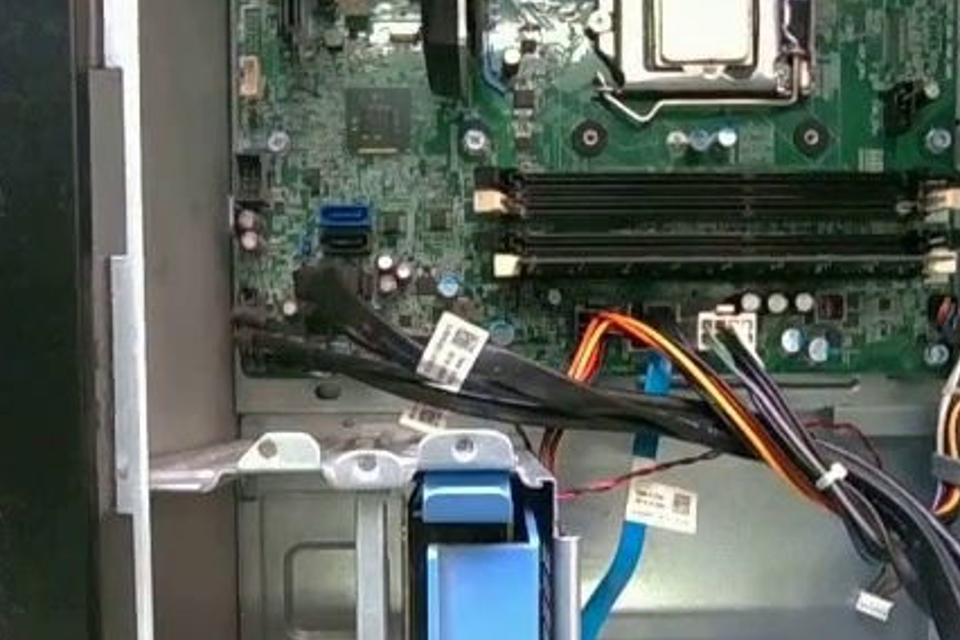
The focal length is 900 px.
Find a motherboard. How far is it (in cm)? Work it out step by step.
Location: (537, 100)
Endpoints: (235, 125), (954, 125)
Size in the image = 954 - 235 = 719 px
Physical size ≈ 24.3 cm
Distance from the camera = focal length * physical size / size in the image = 900 * 24.3 / 719 = 30.4 cm
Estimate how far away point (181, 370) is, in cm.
24.5
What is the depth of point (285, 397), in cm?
31.2
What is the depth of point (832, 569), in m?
0.326
